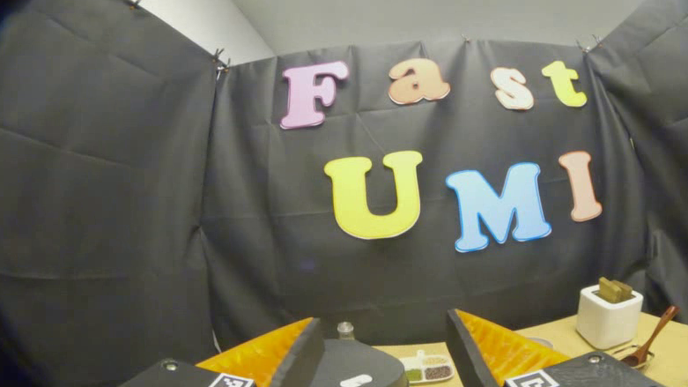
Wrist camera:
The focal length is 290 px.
Operator: What distance is pixel (221, 147) from the camera at in cm?
Robot: Approximately 115.0 centimeters.
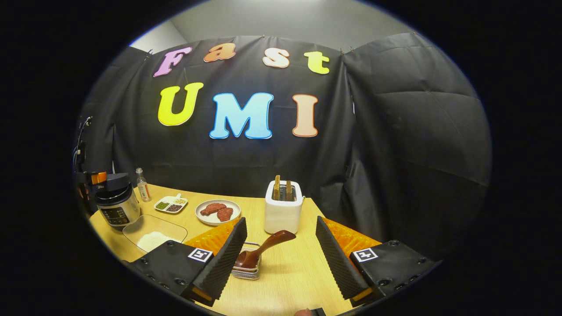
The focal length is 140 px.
Operator: What distance is pixel (192, 130) from the camera at in cm?
Robot: Approximately 70.3 centimeters.
